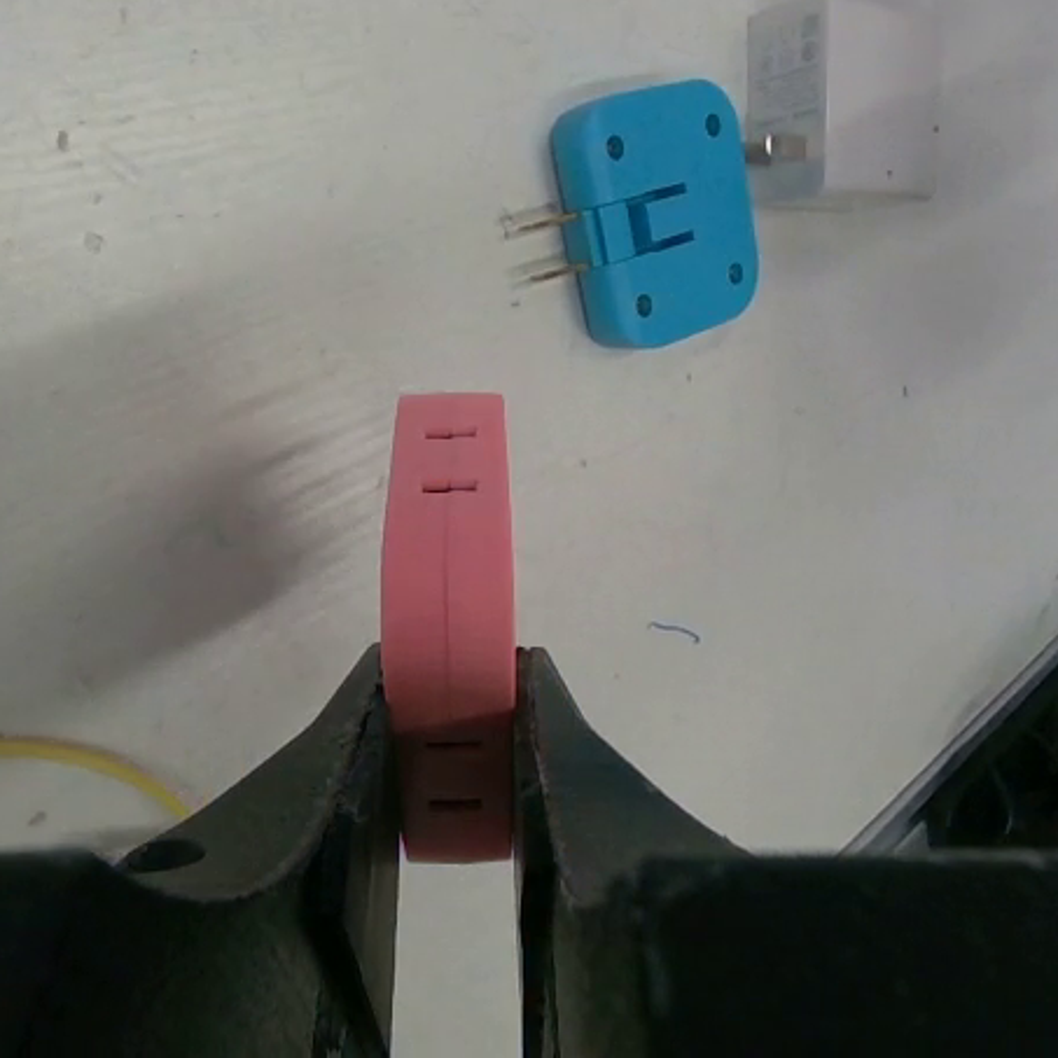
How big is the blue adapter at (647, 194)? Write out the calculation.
True span ≈ 6.3 cm
Edge pixels: (629, 91), (674, 339)
Span in pixels = √((674 - 629)² + (339 - 91)²) = 252 px
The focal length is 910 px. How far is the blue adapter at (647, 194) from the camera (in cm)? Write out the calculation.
Depth = focal length × true span / span in pixels = 910 × 6.3 / 252 = 22.8 cm
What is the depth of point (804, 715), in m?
0.33
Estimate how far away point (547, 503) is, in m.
0.25
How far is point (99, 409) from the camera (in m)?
0.18
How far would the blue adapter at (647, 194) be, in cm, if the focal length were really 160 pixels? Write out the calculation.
Depth = focal length × true span / span in pixels = 160 × 6.3 / 252 = 4.0 cm
